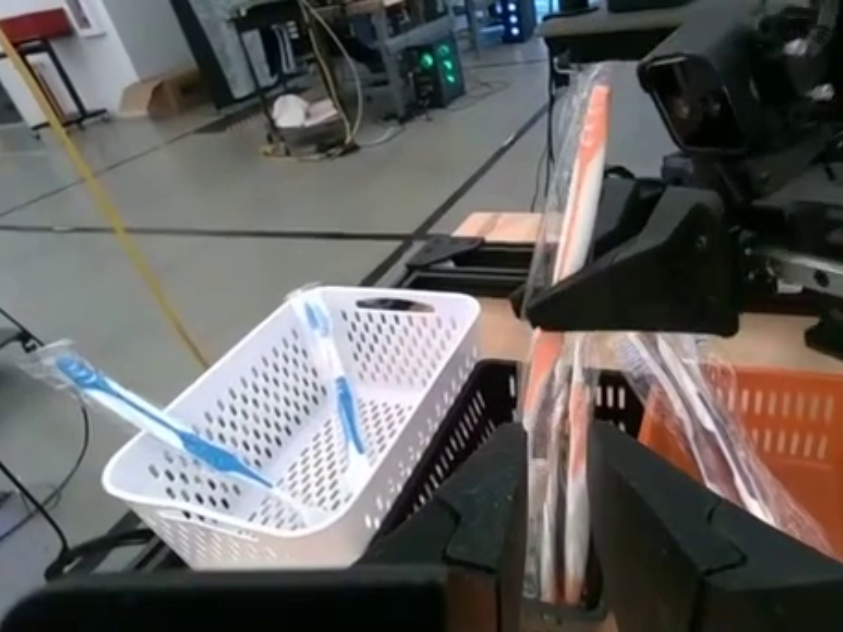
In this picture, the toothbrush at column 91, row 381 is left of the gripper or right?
left
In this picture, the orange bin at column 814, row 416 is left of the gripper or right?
right
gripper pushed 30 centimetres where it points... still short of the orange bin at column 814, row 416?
no
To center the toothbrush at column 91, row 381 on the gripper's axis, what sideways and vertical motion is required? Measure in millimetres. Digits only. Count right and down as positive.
-225, 73
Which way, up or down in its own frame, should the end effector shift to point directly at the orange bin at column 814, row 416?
down
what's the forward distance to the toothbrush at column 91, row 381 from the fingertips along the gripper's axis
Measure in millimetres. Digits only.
190
